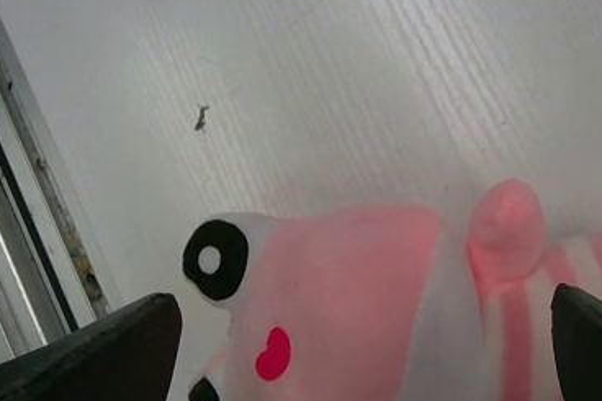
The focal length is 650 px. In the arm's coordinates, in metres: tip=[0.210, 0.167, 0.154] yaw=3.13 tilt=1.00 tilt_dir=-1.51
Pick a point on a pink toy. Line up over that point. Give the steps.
Pink toy: at (388, 355)
Going straight down, the gripper lands at: (387, 303)
Gap right in the picture ≈ 0.001 m
Gap up in the picture ≈ -0.016 m
Picture right, in the arm's axes = (cos(yaw), sin(yaw)) = (cos(3.13), sin(3.13)) = (-1.000, 0.012)
Picture up, in the arm's axes = (-sin(yaw), cos(yaw)) = (-0.012, -1.000)
Move = gap right * picture right + gap up * picture up = 0.001 * (-1.000, 0.012) + (-0.016) * (-0.012, -1.000) = (-0.001, 0.016) m
New position = tip + move = (0.210, 0.167) + (-0.001, 0.016) = (0.209, 0.183) m
Length of the move = sqrt((-0.001)^2 + 0.016^2) = 0.016 m
Lined up already (within 0.02 m)? 0.016 < 0.02, so yes
